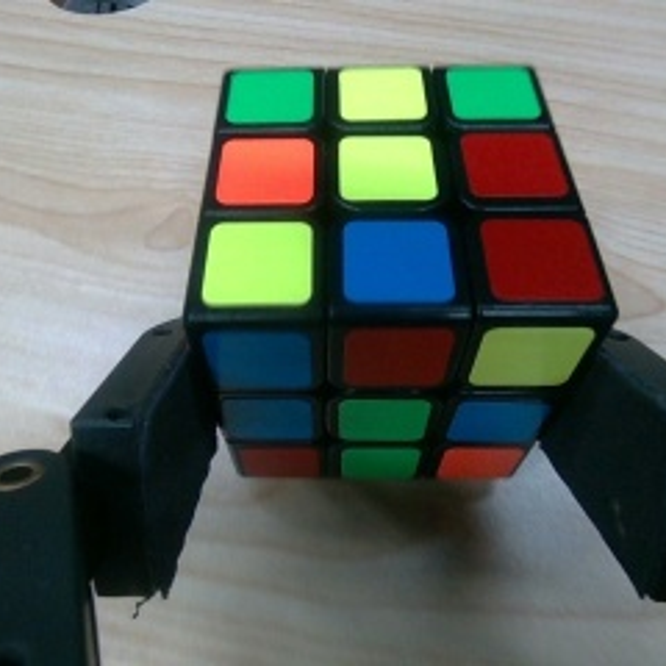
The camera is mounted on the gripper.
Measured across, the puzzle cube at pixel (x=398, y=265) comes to 49 millimeters.
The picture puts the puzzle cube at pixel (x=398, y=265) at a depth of 72 millimeters.
